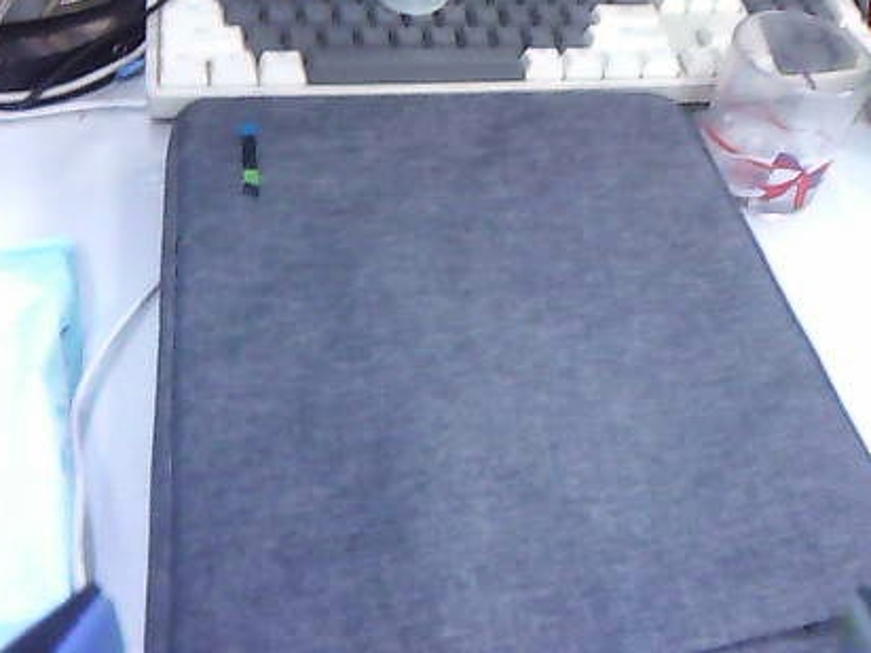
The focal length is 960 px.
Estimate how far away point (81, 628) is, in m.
0.086
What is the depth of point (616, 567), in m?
0.340
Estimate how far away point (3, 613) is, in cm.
26.9
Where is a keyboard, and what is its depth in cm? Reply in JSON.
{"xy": [280, 7], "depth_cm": 52.3}
